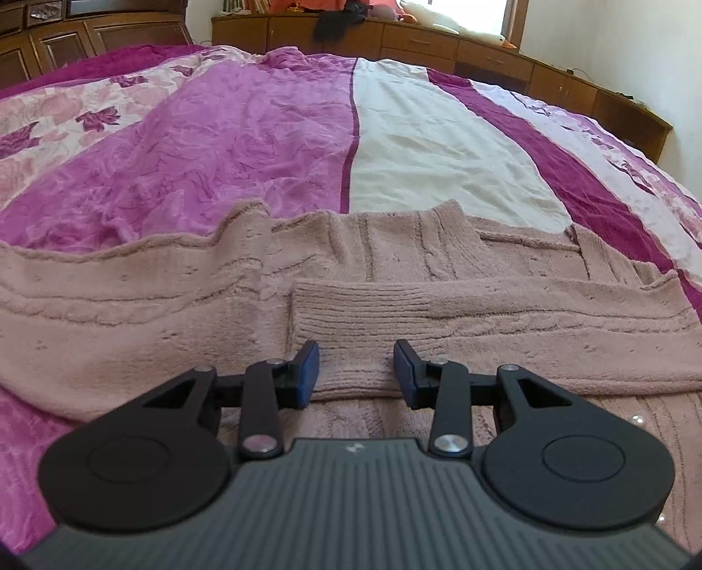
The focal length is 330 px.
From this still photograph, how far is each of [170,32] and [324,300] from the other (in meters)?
1.658

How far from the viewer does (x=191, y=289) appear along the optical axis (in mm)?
172

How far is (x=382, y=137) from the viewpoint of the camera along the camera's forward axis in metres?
0.404

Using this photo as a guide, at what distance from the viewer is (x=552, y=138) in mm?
638

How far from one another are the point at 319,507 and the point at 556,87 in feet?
9.085

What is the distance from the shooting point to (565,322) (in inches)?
7.40

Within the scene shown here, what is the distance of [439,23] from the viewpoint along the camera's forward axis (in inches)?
71.67

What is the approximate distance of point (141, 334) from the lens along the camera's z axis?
13.6cm

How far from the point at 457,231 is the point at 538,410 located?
22.2cm

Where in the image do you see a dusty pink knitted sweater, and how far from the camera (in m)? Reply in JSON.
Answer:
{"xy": [176, 316], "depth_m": 0.147}

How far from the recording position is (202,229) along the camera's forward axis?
0.224 metres

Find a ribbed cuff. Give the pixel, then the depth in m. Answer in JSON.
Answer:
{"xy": [351, 316], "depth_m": 0.181}

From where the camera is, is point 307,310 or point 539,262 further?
point 539,262

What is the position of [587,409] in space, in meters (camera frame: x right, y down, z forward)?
(0.057, 0.034, 0.060)

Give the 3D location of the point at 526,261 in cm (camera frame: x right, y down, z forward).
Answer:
(14.9, -0.8, 25.9)

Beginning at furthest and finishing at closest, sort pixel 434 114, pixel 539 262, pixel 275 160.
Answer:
pixel 434 114 → pixel 275 160 → pixel 539 262

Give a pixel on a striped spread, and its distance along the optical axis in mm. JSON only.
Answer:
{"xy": [246, 145], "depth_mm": 364}

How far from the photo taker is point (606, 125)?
5.588 feet

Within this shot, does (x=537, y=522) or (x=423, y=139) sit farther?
(x=423, y=139)

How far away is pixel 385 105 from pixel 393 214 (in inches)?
16.01
